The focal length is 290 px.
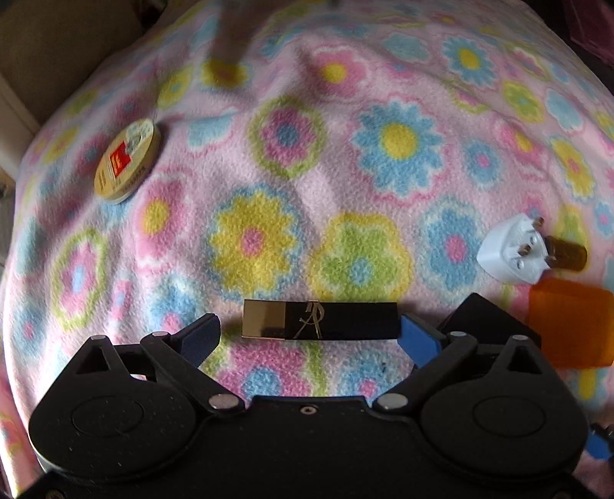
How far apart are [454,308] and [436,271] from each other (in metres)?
0.024

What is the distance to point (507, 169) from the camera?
162 mm

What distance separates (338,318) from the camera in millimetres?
136

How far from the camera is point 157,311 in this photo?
153 mm

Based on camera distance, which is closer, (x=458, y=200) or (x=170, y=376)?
(x=170, y=376)

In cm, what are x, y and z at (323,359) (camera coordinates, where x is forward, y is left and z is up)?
(14.6, -0.7, -5.8)

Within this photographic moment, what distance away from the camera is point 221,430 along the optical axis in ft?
0.167

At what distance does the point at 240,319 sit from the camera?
15.3 cm

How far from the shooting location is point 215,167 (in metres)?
0.175

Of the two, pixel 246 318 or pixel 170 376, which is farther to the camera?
pixel 246 318

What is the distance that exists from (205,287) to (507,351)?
0.149 m

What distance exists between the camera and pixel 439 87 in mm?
177

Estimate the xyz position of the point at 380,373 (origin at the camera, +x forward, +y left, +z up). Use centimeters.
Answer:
(14.1, -3.8, -6.6)

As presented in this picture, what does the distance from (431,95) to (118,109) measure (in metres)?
0.278

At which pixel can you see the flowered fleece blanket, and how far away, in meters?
(384,173), 0.174 meters

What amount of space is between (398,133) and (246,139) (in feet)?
0.323

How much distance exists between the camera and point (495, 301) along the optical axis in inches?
5.85

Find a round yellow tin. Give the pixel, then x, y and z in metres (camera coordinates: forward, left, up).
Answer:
(127, 161), at (0.179, 0.139, 0.067)

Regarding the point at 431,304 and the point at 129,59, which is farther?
the point at 129,59
